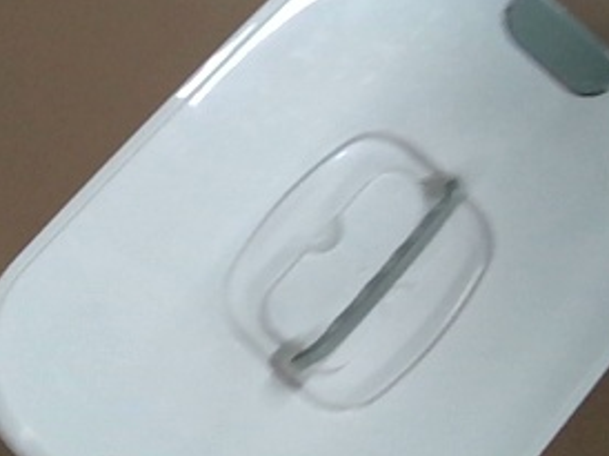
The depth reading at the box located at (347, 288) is 40.0 cm.
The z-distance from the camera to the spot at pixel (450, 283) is 41.1 cm.
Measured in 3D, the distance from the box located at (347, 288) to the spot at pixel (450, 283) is 5.0 cm.
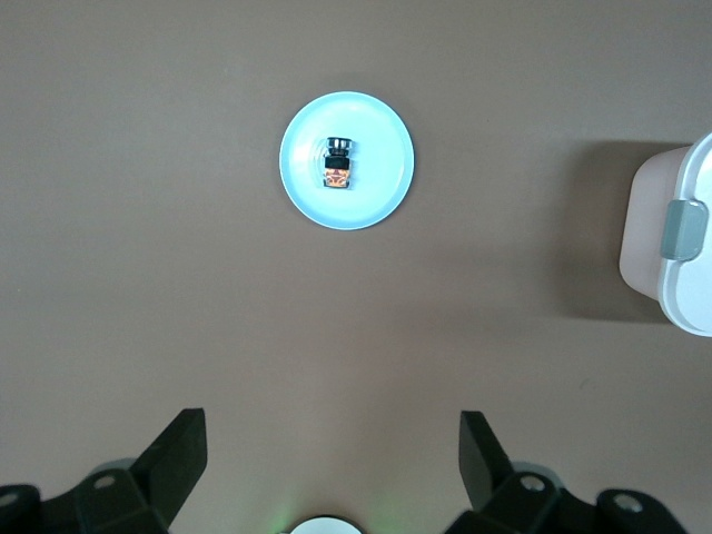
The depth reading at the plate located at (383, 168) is 60.6 cm.
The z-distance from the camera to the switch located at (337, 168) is 58.0 cm.
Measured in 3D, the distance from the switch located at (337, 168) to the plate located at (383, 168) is 6.8 cm.
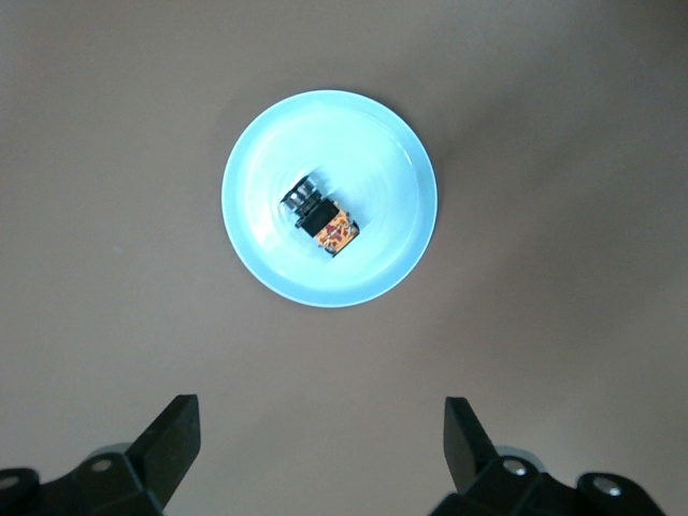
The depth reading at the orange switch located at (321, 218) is 34.5 cm.
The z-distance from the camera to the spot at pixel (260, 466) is 44.7 cm.
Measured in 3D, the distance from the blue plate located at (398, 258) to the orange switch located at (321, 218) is 8.0 cm.
